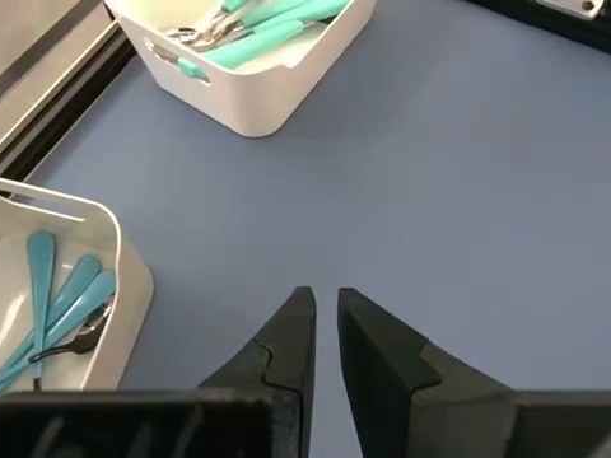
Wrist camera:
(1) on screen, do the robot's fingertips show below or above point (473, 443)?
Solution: In the photo, the robot's fingertips are above point (473, 443).
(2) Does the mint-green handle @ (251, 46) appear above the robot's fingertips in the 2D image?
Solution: Yes.
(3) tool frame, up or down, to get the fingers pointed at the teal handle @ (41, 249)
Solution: In the gripper frame, the vertical direction toward the teal handle @ (41, 249) is down.
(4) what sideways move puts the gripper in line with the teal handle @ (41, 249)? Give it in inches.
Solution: 7.0 in to the left, roughly.
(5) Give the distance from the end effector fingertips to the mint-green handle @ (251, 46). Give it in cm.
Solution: I'd put it at 28.0 cm.
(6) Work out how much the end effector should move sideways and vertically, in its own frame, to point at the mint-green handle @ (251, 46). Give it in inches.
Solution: The gripper should go 1.7 in to the left and 3.3 in up.
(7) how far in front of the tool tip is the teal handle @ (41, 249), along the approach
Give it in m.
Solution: Estimated 0.158 m.
